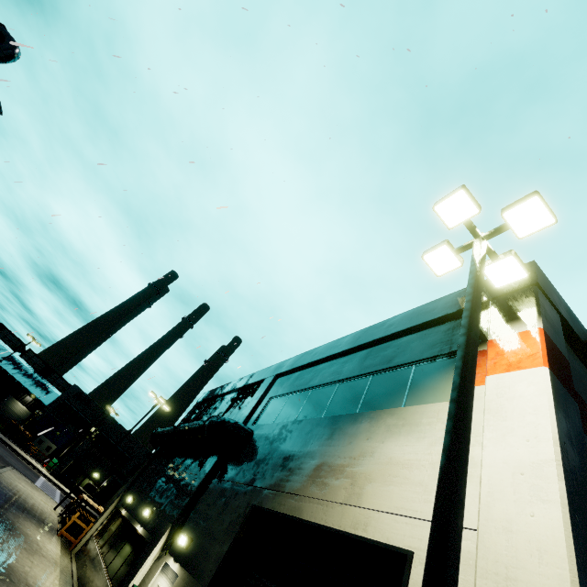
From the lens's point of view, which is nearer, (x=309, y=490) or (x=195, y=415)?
(x=309, y=490)

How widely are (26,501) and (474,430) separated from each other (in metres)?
25.0

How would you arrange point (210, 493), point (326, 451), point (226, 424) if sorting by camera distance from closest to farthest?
1. point (326, 451)
2. point (210, 493)
3. point (226, 424)

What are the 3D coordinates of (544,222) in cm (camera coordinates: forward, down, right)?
(559, -135, 477)

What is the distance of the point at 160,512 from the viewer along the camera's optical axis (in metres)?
12.0

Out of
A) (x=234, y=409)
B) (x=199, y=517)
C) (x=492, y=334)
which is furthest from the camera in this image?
(x=234, y=409)

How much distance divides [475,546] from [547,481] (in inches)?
49.2

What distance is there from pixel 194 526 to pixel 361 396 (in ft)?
22.1

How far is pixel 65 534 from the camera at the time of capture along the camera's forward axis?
53.2 feet

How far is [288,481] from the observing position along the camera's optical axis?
7676mm

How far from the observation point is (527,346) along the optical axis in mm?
5398

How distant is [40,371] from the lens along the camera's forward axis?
56.2 m

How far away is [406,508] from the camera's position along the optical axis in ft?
16.0

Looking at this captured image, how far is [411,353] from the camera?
8.19 metres

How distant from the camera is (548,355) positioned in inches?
200

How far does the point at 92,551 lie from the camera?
14.2 meters

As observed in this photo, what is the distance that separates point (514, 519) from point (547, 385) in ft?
6.86

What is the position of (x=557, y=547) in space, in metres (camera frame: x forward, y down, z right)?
(3.16, 2.73, 2.84)

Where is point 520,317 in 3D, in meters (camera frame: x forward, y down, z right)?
(6.06, 0.50, 4.69)

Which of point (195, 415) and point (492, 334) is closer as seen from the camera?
point (492, 334)

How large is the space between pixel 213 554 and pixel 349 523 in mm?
4482

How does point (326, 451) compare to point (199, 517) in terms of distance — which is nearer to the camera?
point (326, 451)

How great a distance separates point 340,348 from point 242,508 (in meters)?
5.94
